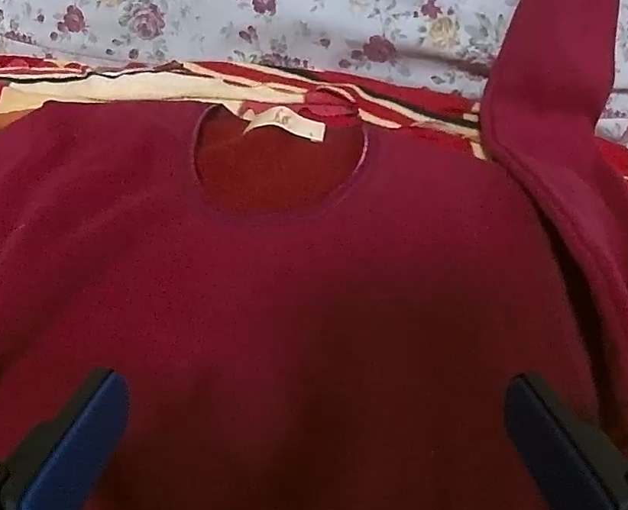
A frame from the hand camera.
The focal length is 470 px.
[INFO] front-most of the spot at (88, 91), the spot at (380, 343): spot at (380, 343)
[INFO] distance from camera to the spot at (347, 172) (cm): 25
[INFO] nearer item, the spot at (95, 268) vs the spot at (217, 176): spot at (95, 268)
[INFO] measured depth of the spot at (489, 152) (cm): 28
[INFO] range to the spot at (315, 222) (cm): 22
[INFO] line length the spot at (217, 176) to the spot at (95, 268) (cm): 9
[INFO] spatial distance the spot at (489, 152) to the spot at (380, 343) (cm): 16
